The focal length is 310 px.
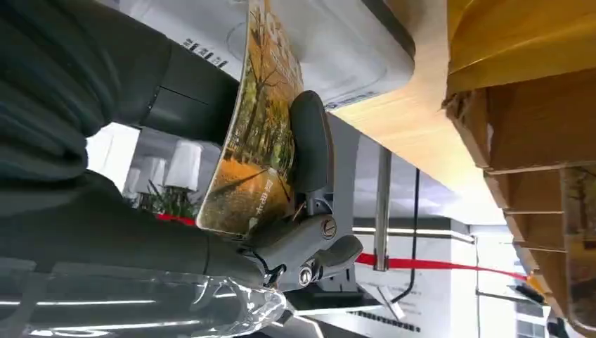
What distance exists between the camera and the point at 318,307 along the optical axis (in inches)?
42.26

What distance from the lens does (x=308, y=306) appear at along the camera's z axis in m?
1.05
